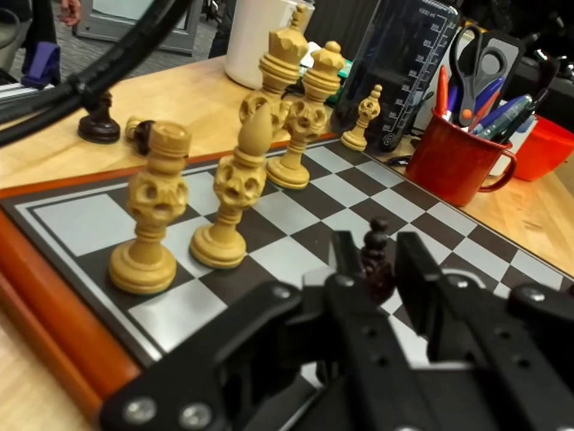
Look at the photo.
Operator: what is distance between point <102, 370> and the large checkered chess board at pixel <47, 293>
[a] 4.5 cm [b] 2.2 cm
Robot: a
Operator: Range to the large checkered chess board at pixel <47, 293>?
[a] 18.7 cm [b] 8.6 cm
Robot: a
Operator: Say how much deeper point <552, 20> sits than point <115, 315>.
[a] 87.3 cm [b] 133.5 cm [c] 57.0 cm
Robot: a
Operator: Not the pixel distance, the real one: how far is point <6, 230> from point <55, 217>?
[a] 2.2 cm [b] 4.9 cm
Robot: a
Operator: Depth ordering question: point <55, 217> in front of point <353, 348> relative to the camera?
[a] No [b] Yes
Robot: a
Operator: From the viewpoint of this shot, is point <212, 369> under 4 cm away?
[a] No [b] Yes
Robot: a
